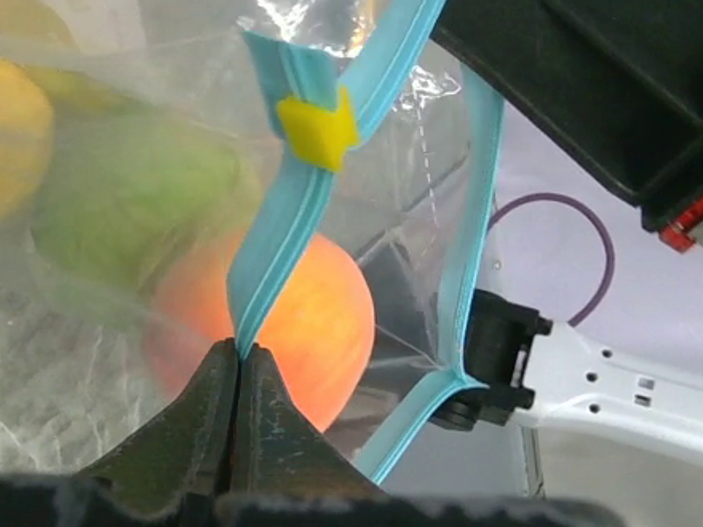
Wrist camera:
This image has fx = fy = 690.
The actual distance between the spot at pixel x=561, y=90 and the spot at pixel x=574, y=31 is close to 1.4 cm.
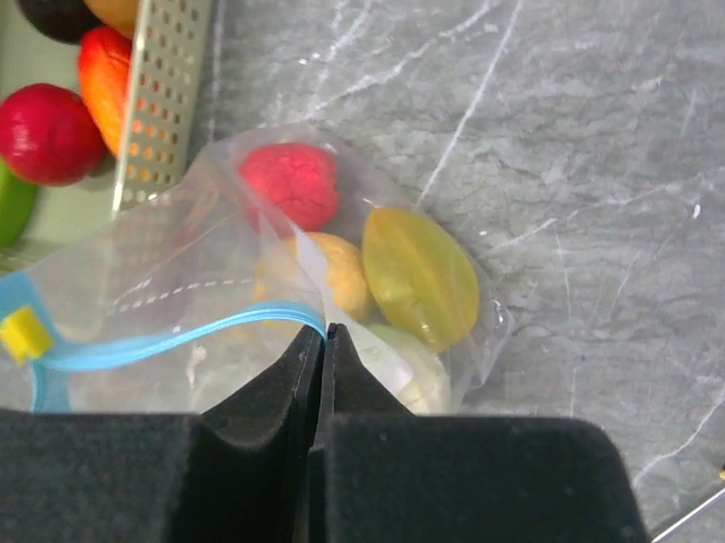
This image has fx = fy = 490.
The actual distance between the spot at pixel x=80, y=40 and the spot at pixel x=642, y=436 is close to 48.7 cm.
